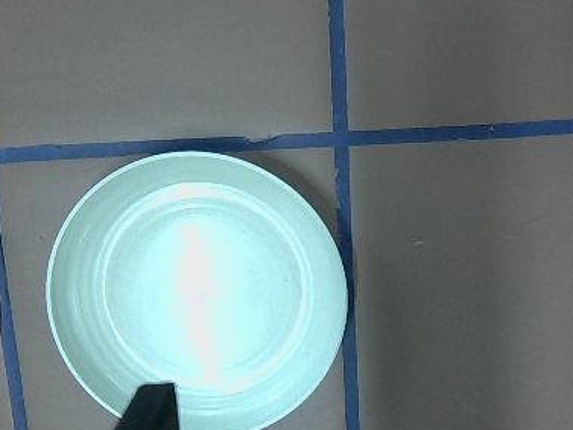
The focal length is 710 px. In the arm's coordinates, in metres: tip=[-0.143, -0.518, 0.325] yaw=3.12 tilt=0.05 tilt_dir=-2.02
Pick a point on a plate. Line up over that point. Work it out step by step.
Plate: at (196, 277)
Spot straight below the gripper: (357, 206)
Gap right in the image: about -0.110 m
Gap up in the image: about -0.046 m
Image right, in the arm's axes = (cos(yaw), sin(yaw)) = (cos(3.12), sin(3.12)) = (-1.000, 0.022)
Image up, in the arm's axes = (-sin(yaw), cos(yaw)) = (-0.022, -1.000)
Move = gap right * image right + gap up * image up = -0.110 * (-1.000, 0.022) + (-0.046) * (-0.022, -1.000) = (0.111, 0.044) m
New position = tip + move = (-0.143, -0.518) + (0.111, 0.044) = (-0.032, -0.474) m
Distance to move = sqrt(0.111^2 + 0.044^2) = 0.119 m
Lined up before moving (within 0.02 m)? 0.119 >= 0.02, so no
